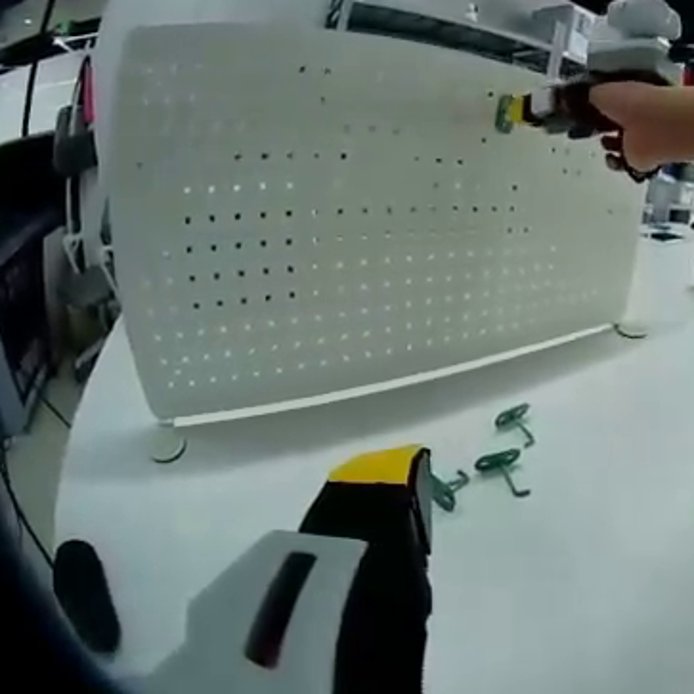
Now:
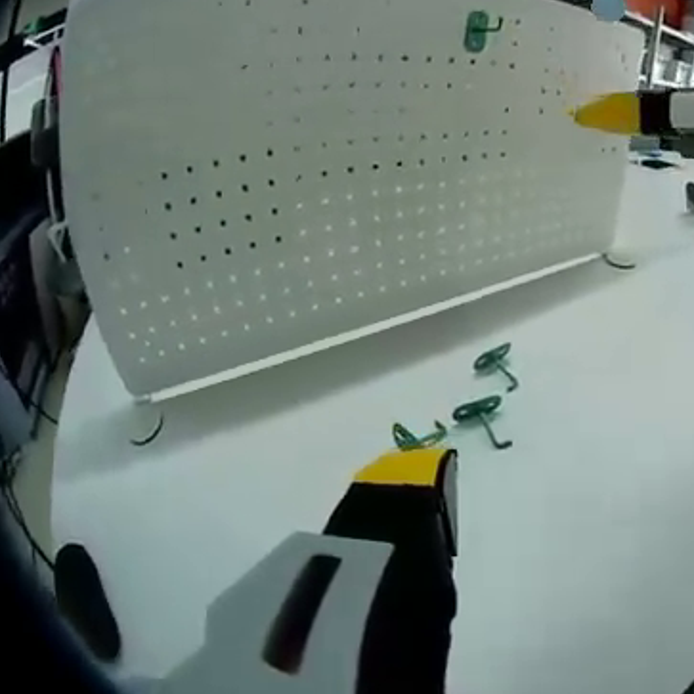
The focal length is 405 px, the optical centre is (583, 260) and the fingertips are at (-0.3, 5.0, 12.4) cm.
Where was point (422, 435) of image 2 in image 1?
[448, 481]
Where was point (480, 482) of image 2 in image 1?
[498, 526]
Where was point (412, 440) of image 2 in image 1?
[436, 484]
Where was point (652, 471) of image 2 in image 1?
[664, 519]
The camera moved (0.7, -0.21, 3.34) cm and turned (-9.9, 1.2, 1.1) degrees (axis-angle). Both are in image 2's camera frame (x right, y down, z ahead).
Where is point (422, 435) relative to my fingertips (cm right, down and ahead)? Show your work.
Match in image 1: (448, 481)
Lens distortion: too large to triangulate
Depth ≈ 28.5 cm
Right of the camera ≈ -12.9 cm
Down from the camera ≈ 14.1 cm
From the fingertips = (right, down, depth) - fingertips = (-12.9, 14.1, 28.5) - (-0.3, 5.0, 12.4) = (-12.6, 9.1, 16.1) cm
Would closing now pinch that exact spot? no
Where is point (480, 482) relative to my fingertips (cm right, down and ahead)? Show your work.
Match in image 1: (498, 526)
Lens distortion: too large to triangulate
Depth ≈ 25.5 cm
Right of the camera ≈ -7.4 cm
Down from the camera ≈ 16.1 cm
From the fingertips = (right, down, depth) - fingertips = (-7.4, 16.1, 25.5) - (-0.3, 5.0, 12.4) = (-7.1, 11.1, 13.1) cm
Would closing now pinch that exact spot? no
